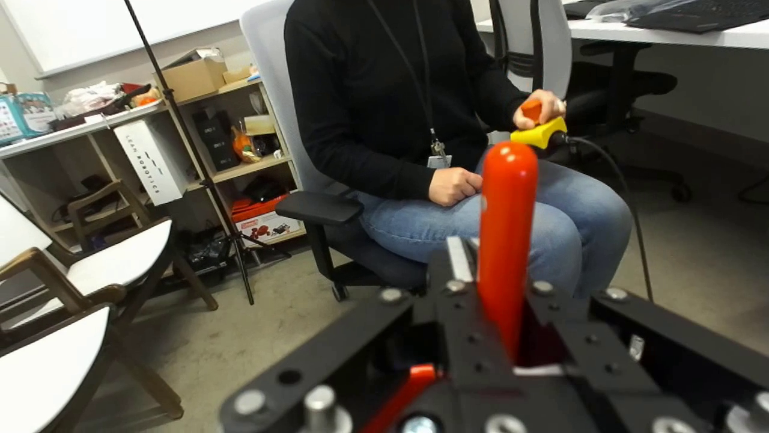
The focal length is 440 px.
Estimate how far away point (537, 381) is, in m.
0.094
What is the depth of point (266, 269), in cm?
220.4
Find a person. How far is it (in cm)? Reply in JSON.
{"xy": [385, 91], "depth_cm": 90.0}
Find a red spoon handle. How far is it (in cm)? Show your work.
Location: (507, 228)
Opposite edges: (478, 250), (529, 253)
Span in pixels = sqrt((529 - 478)**2 + (253 - 250)**2) = 51 px
True span ~ 1.3 cm
Depth = focal length * true span / span in pixels = 440 * 1.3 / 51 = 11.2 cm
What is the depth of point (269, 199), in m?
2.222
